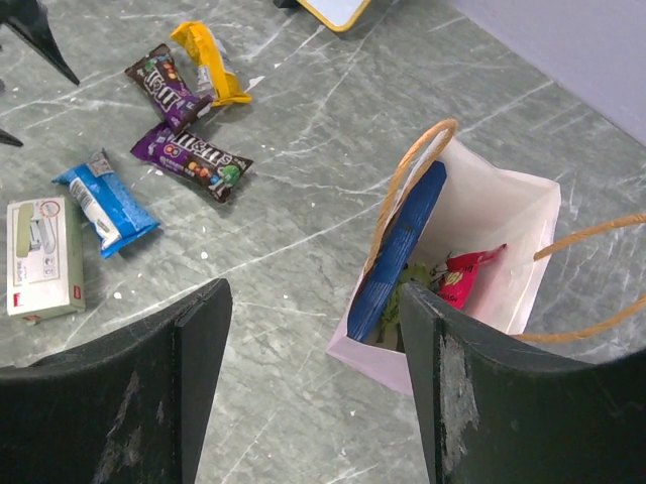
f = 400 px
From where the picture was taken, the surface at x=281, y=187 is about 17.9 in away.
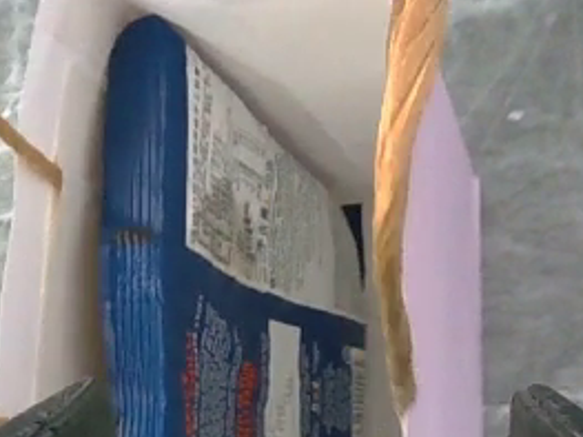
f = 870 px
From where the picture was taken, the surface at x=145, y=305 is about 8.0 in away.
